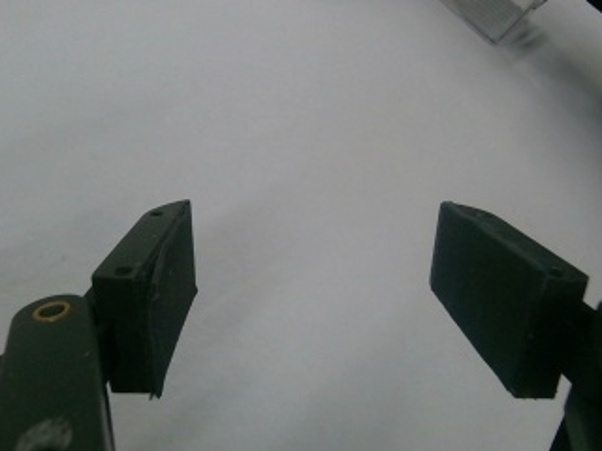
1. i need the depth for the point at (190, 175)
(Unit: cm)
17.8 cm.
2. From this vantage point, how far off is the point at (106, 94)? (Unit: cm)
18.0 cm.
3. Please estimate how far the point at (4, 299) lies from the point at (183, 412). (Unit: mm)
70 mm.
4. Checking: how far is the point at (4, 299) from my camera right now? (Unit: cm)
12.8 cm.
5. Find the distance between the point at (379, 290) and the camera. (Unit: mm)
189 mm.
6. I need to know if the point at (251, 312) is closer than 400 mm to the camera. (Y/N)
Y.
